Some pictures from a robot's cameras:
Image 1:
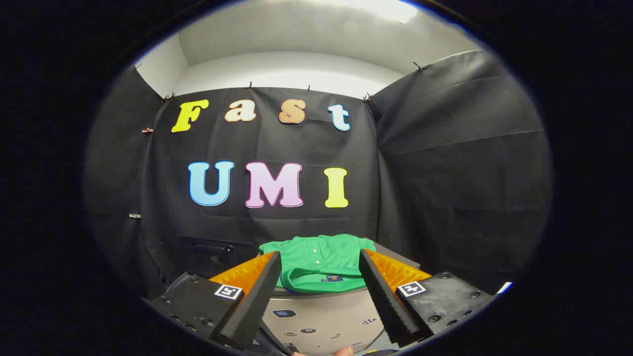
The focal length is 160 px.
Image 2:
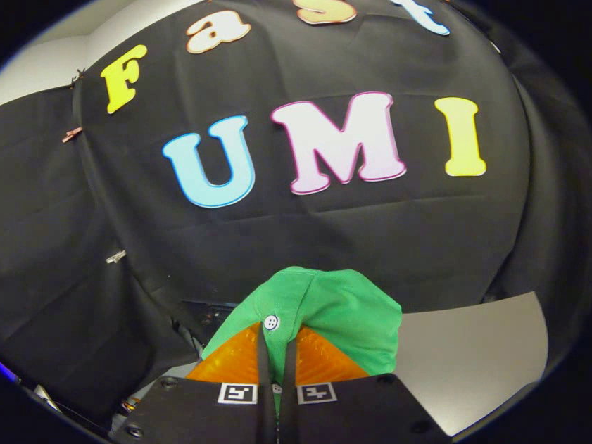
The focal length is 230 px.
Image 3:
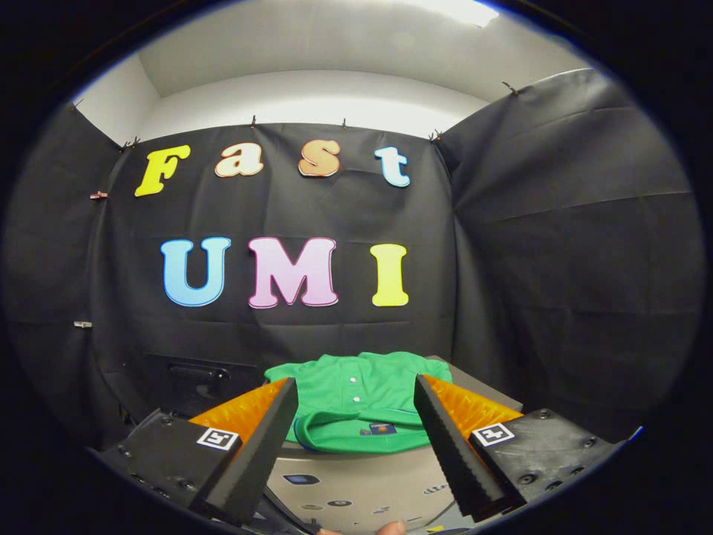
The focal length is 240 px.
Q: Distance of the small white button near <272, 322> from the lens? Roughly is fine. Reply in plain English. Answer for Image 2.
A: It's about 121 mm away.
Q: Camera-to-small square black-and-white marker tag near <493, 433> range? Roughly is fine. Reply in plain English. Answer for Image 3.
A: Approximately 57 mm.
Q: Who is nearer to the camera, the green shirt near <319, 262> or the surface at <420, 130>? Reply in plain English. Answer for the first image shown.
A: The green shirt near <319, 262> is closer.
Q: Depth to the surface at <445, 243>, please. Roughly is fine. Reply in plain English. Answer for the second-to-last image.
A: Depth: 704 mm.
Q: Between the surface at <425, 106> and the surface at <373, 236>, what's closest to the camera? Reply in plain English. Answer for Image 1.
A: The surface at <425, 106> is nearer the lens.
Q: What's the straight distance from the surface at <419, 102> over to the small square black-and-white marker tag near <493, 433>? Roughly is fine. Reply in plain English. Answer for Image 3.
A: They're about 1881 mm apart.
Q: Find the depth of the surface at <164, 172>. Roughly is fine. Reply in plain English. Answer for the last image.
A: Roughly 838 mm.
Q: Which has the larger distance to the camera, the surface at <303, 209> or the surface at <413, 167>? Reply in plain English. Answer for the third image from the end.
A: The surface at <303, 209> is further away.
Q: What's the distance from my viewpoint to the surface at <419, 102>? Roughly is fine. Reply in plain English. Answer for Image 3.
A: 1266 mm.
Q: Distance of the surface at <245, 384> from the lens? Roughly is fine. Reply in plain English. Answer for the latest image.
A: Roughly 452 mm.
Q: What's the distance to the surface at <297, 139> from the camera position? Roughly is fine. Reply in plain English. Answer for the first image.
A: The surface at <297, 139> sits about 1038 mm away.
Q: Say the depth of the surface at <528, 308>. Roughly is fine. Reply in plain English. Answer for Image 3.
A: Maybe 664 mm.
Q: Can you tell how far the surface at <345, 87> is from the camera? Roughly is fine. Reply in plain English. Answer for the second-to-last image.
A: Depth: 551 mm.
